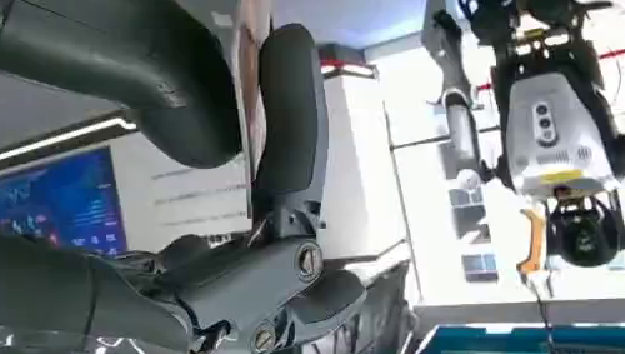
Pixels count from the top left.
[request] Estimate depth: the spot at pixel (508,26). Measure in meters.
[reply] Somewhere near 1.915 m.
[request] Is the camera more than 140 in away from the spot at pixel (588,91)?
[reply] no
